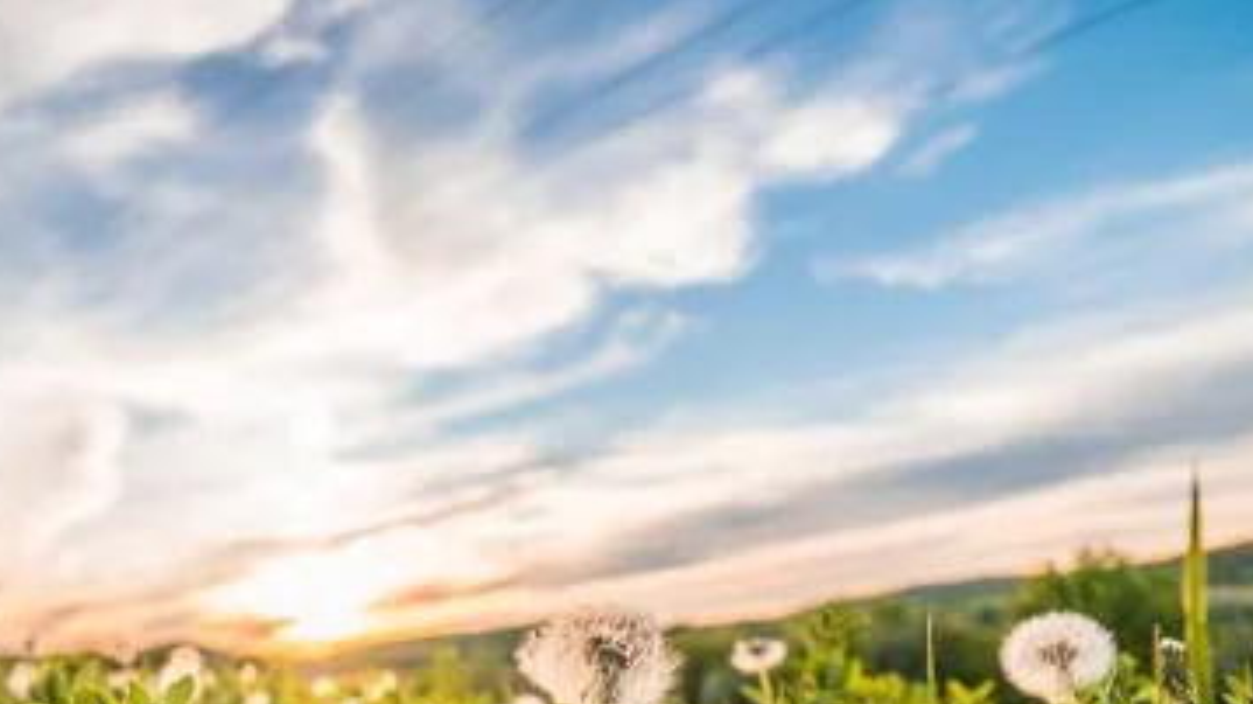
* **the wildflower at <600, 663> depth estimate:** 623 mm
